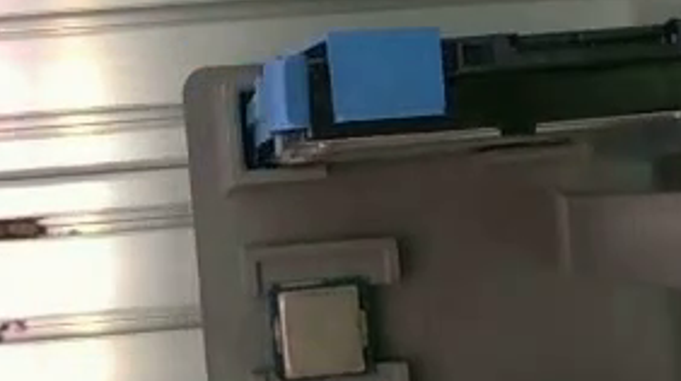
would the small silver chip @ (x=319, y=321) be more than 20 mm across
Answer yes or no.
Yes
